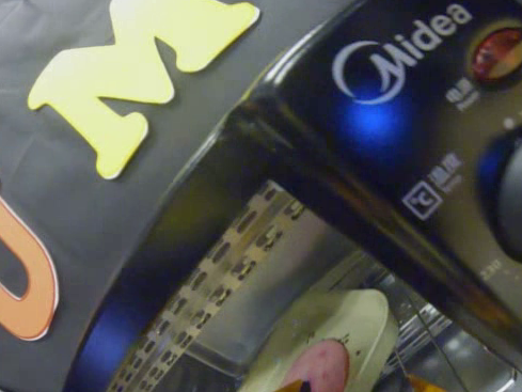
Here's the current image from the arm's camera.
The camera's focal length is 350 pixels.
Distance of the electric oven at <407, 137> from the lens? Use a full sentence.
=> Measured from the camera, the electric oven at <407, 137> is 55 millimeters away.
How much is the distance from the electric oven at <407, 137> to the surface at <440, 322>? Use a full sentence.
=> The electric oven at <407, 137> and the surface at <440, 322> sit about 196 millimeters from each other.
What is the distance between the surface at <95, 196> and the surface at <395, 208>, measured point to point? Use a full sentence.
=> The estimated distance from the surface at <395, 208> to the surface at <95, 196> is 505 millimeters.
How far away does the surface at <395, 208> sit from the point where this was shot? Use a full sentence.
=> The range from the camera to the surface at <395, 208> is 58 millimeters.
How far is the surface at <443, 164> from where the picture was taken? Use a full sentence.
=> The surface at <443, 164> has a depth from the camera of 55 millimeters.
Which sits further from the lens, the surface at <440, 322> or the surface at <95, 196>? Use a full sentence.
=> Between the surface at <440, 322> and the surface at <95, 196>, the one that lies farther from the camera is the surface at <95, 196>.
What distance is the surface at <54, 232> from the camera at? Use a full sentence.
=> From where the picture was taken, the surface at <54, 232> is about 487 millimeters away.
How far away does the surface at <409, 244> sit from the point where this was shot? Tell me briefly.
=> The surface at <409, 244> sits 61 millimeters from the camera.
